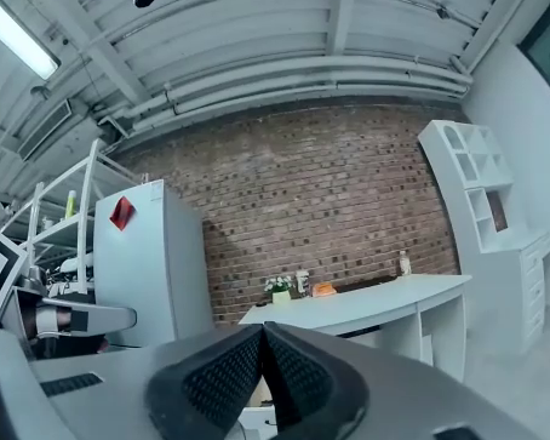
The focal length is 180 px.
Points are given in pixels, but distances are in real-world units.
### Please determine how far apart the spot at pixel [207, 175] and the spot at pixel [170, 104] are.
From the spot at pixel [207, 175] to the spot at pixel [170, 104] it is 0.76 meters.

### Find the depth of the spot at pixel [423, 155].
From the lens, the spot at pixel [423, 155] is about 1.41 meters away.

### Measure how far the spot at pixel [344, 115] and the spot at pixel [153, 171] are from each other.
The spot at pixel [344, 115] and the spot at pixel [153, 171] sit about 1.88 meters from each other.

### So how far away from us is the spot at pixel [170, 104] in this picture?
In camera coordinates, the spot at pixel [170, 104] has a depth of 1.35 meters.

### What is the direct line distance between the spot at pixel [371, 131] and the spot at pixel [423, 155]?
The real-world distance between the spot at pixel [371, 131] and the spot at pixel [423, 155] is approximately 0.55 meters.

